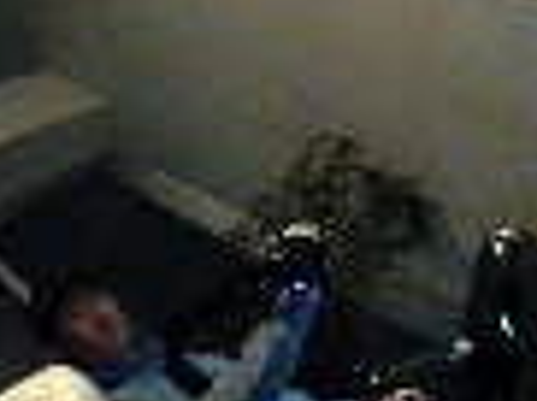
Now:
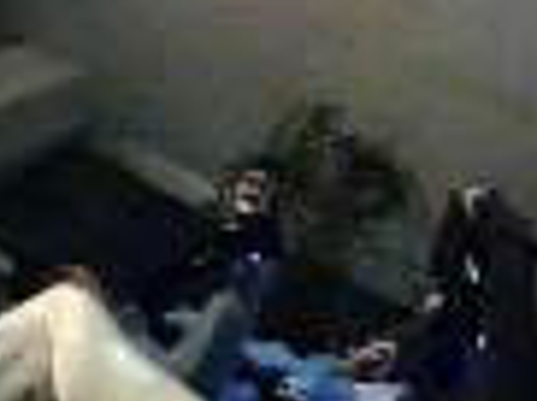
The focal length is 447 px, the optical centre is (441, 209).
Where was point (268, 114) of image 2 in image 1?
[292, 145]
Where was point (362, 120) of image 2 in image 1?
[386, 153]
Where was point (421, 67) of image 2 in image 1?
[446, 98]
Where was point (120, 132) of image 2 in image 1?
[142, 161]
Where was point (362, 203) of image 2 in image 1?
[387, 237]
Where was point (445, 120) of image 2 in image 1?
[470, 152]
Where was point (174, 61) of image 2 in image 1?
[196, 91]
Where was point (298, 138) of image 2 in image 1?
[322, 170]
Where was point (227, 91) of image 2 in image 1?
[249, 121]
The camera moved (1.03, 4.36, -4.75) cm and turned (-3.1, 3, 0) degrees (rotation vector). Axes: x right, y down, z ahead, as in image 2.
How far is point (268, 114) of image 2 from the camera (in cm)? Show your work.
Same point in image 1: (292, 145)
Lens distortion: too large to triangulate
Estimated depth ~ 220.6 cm
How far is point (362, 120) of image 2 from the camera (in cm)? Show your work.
Same point in image 1: (386, 153)
Lens distortion: small
Corrected for the turn = (386, 153) rotated by (3.1, -3, 0) degrees = (361, 128)
Parallax in y = 128 - 120 = 8 px, too small to triangulate
Estimated depth ~ 212.3 cm
